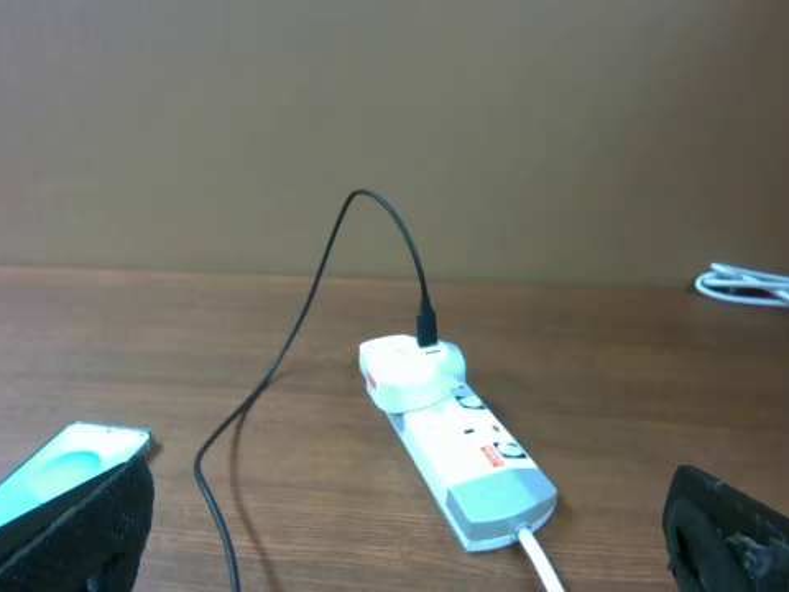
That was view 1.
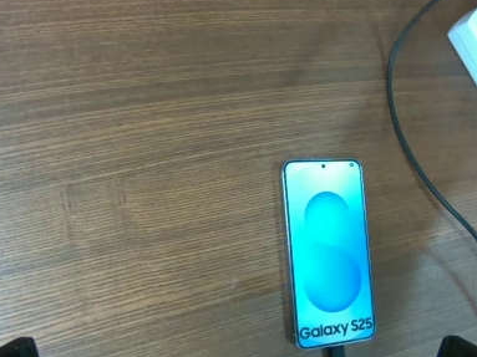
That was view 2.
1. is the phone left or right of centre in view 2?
right
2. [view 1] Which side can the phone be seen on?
left
